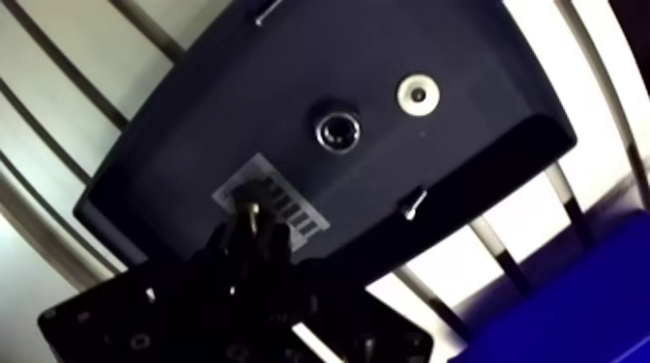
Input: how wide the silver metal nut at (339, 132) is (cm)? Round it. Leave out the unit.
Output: 2
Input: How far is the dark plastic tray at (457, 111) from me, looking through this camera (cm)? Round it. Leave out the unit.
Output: 15
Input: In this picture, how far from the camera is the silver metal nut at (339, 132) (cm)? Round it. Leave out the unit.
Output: 15
